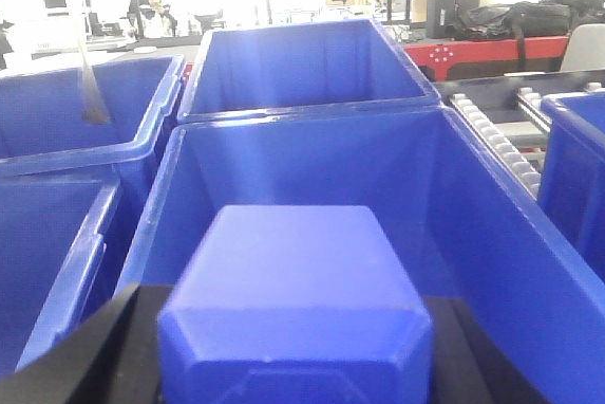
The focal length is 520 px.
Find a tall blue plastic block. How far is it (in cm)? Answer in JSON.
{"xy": [296, 324], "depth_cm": 7.6}
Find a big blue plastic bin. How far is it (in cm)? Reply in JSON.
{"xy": [584, 194], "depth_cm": 56.4}
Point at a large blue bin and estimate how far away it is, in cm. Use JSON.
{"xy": [37, 241], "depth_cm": 57.3}
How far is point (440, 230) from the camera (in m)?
0.632
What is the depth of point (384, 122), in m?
0.639
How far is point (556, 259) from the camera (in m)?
0.381
